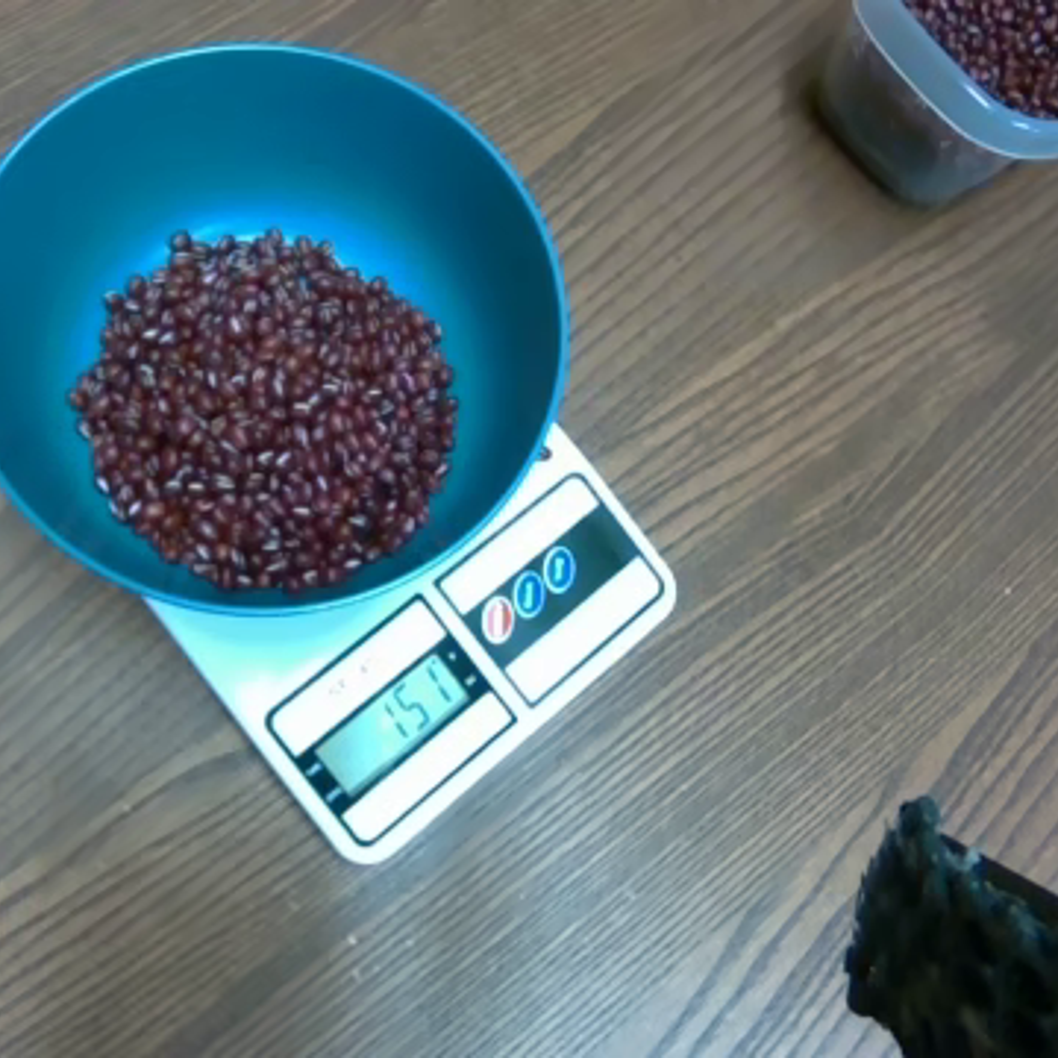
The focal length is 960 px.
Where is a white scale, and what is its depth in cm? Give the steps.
Position in the image: (395, 689)
Opposite edges: (253, 743), (599, 479)
Size in the image = sqrt((599 - 253)**2 + (743 - 479)**2) = 435 px
True size ~ 15.1 cm
Distance = focal length * true size / size in the image = 960 * 15.1 / 435 = 33.3 cm
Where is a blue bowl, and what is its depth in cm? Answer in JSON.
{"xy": [242, 136], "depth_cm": 30.3}
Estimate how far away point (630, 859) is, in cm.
33.7
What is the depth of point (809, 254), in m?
0.404
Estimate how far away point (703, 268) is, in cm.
39.7
